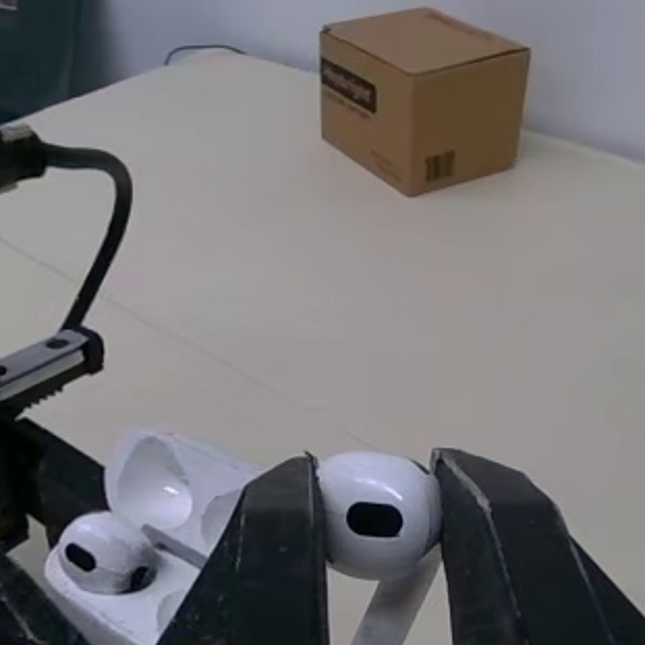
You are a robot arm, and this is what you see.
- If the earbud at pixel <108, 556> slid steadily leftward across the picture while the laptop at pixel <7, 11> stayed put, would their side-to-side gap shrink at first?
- yes
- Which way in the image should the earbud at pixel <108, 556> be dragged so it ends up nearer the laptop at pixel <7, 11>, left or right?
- left
